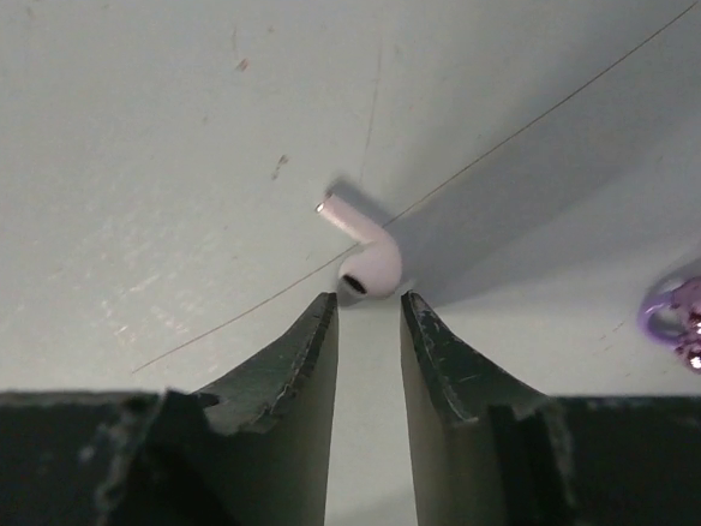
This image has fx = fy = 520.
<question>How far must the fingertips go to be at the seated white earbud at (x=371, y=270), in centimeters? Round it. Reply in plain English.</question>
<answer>The seated white earbud at (x=371, y=270) lies roughly 1 cm from the fingertips.</answer>
